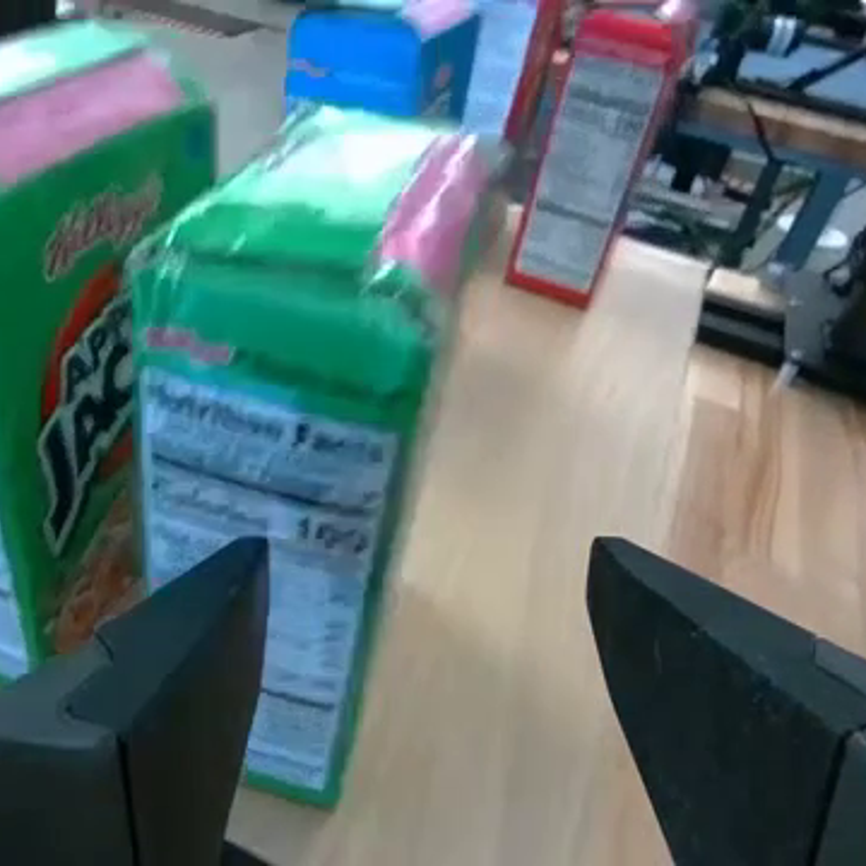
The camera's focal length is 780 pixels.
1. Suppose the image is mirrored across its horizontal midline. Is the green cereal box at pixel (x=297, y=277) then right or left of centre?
Left.
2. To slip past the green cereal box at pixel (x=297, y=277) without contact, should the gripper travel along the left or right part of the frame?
Right.
